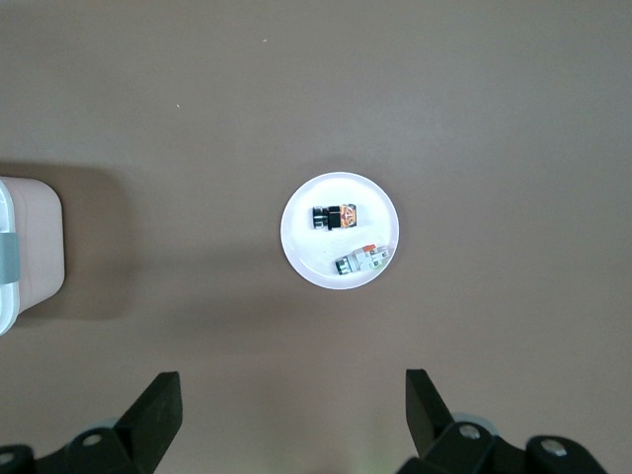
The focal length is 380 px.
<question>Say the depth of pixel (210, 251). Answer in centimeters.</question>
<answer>about 63.0 cm</answer>
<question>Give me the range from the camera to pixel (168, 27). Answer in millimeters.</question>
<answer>about 585 mm</answer>
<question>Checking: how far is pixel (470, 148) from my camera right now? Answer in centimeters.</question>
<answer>about 59.8 cm</answer>
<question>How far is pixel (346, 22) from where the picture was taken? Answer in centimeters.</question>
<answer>about 57.7 cm</answer>
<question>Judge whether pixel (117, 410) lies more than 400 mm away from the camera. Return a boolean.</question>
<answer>true</answer>
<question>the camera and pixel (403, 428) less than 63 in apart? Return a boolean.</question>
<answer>true</answer>
